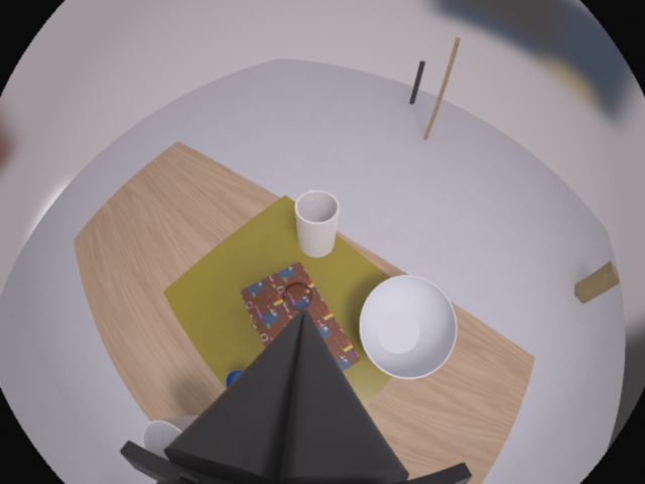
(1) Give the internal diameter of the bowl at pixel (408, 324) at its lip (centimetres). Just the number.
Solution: 16.9
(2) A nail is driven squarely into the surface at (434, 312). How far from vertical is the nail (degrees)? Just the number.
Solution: 52
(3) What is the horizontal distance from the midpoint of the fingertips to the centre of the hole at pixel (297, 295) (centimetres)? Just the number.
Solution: 8.9
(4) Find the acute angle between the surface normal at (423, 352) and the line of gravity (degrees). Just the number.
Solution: 43
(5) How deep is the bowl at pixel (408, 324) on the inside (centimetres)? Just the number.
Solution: 6.2
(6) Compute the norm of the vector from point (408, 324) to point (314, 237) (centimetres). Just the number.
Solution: 23.7
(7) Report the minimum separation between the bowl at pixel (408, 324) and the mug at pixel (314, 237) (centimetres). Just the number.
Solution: 12.1
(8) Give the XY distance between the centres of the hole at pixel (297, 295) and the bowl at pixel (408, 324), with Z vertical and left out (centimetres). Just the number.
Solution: 19.4
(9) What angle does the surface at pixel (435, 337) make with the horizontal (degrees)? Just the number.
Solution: 49
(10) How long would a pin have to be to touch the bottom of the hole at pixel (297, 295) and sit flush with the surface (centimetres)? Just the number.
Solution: 1.9
